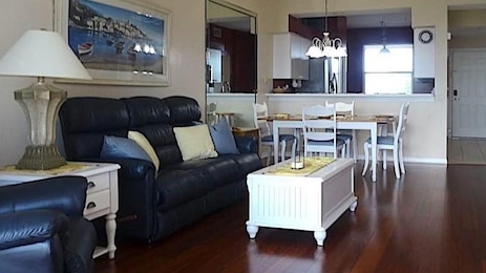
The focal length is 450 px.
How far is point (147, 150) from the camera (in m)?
3.53
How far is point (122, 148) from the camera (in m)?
3.16
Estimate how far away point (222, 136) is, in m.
4.39
